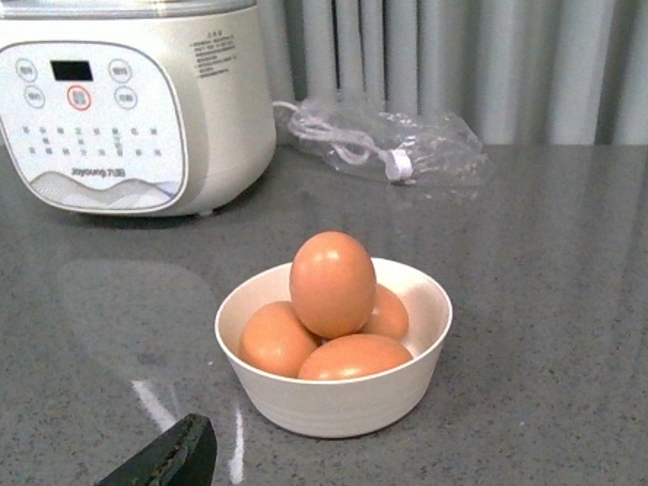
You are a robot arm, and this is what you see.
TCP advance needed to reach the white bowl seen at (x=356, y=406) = 124mm
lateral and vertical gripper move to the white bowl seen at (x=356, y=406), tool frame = left by 24mm and down by 100mm
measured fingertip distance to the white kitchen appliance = 419mm
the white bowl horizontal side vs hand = left
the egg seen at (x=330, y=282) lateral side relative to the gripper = left
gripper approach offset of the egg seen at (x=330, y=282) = 161mm
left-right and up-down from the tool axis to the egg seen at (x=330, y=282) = left by 37mm and down by 58mm
